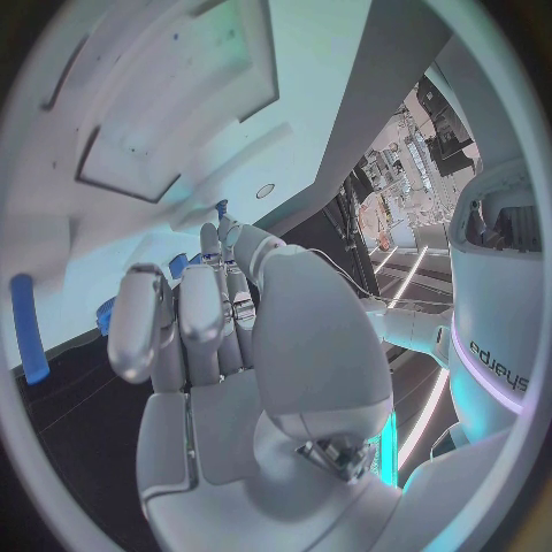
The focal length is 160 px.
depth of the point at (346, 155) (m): 0.207
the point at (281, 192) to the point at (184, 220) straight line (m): 0.132
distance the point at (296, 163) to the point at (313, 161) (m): 0.034
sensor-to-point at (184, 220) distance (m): 0.116
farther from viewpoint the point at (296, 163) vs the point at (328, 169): point at (328, 169)
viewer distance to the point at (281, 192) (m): 0.201
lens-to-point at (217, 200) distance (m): 0.123
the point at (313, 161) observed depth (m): 0.166
